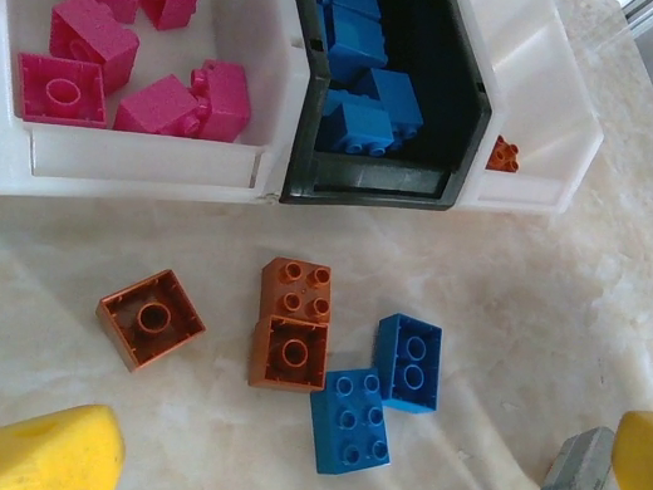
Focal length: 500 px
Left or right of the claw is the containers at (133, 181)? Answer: For the containers at (133, 181), it's left.
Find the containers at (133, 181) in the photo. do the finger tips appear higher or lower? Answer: The finger tips are lower in the photo.
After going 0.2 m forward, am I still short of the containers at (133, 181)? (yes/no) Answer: no
